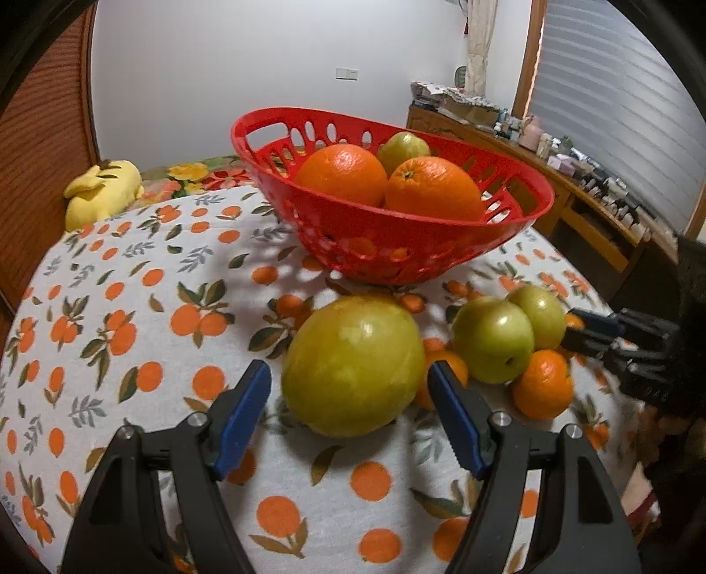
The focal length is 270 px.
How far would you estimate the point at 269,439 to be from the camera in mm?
119

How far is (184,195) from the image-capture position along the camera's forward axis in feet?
2.77

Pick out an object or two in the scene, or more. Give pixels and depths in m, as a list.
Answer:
- pomelo (353, 365): 0.096 m

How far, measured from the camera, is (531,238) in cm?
32.0

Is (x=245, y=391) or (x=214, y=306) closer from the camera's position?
(x=245, y=391)

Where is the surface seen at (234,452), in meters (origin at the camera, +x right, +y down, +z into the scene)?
(-0.036, 0.049, 0.068)

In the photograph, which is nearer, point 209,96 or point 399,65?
point 209,96

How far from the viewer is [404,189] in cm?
17.9

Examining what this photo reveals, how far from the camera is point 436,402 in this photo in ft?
0.33

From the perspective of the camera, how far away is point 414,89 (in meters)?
1.74

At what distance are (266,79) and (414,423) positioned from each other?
2.09m

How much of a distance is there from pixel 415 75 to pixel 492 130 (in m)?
0.91

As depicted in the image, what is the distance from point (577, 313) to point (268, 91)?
6.823 feet

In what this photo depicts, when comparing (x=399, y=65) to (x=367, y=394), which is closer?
(x=367, y=394)

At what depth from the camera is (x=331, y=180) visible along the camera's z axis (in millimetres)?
188

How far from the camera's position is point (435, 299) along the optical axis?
0.21 m

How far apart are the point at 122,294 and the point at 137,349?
6.3cm

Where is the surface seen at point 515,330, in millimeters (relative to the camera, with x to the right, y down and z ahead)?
(90, 20, 128)
